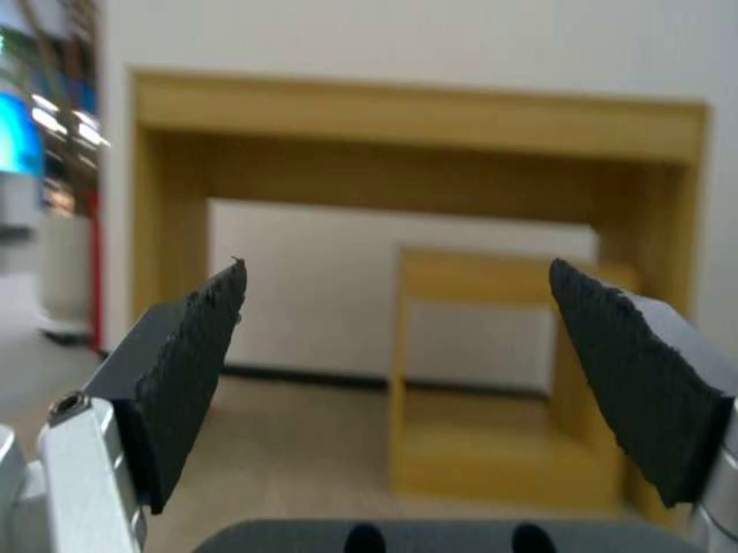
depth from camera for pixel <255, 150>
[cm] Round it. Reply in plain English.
Along the camera's viewing axis, pixel <255, 150> is 118 centimetres out.
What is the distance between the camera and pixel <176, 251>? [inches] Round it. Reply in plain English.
The estimated depth of pixel <176, 251> from the camera is 41 inches.
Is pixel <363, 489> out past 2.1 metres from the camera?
no
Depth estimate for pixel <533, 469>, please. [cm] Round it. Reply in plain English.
From the viewpoint of this photo, pixel <533, 469> is 90 centimetres away.
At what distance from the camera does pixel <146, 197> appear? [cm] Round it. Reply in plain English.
Relative to the camera, pixel <146, 197> sits at a depth of 90 centimetres.
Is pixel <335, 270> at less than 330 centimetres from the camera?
yes
